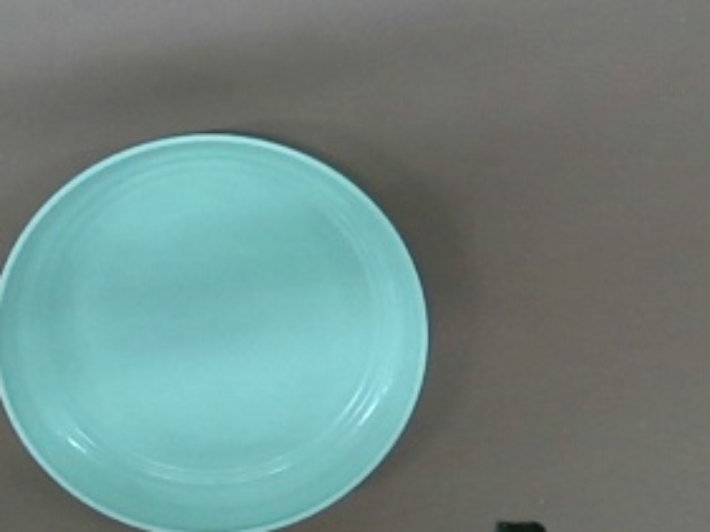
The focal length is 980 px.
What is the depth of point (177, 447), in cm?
47.4
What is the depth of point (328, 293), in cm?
45.8
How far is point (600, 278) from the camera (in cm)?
46.9
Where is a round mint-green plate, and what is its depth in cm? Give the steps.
Pixel: (215, 334)
Edge pixels: (17, 432), (400, 241)
Size in the image = sqrt((400 - 17)^2 + (432 - 241)^2) = 428 px
Physical size: about 19.5 cm
Distance from the camera = focal length * physical size / size in the image = 980 * 19.5 / 428 = 44.6 cm
